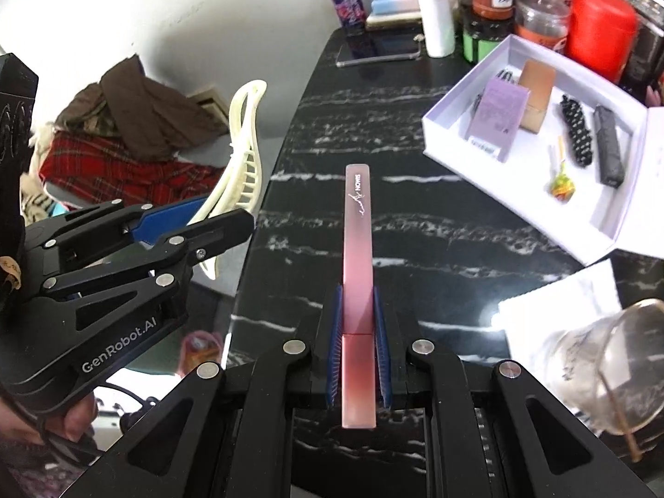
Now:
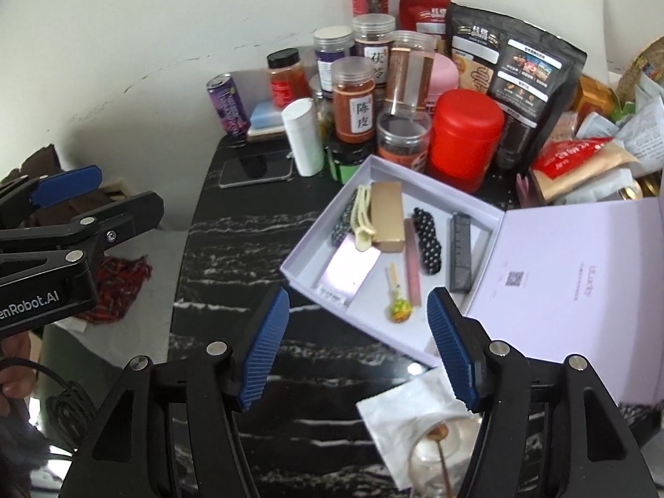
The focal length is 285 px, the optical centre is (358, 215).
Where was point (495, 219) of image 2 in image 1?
[637, 117]
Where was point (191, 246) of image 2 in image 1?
[301, 118]
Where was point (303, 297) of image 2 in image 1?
[441, 166]
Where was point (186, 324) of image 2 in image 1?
[284, 198]
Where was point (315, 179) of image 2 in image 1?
[446, 60]
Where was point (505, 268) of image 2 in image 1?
[662, 152]
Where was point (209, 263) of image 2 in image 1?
[321, 132]
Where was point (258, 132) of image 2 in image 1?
[379, 19]
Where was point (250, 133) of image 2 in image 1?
[369, 20]
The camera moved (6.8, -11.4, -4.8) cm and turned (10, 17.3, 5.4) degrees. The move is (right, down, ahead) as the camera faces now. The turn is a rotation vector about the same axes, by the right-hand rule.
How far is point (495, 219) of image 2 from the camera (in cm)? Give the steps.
In image 1: (637, 117)
Lens distortion: too large to triangulate
Depth by eye ≈ 37.6 cm
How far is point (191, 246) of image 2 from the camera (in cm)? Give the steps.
In image 1: (301, 118)
Lens distortion: too large to triangulate
Depth by eye ≈ 42.4 cm
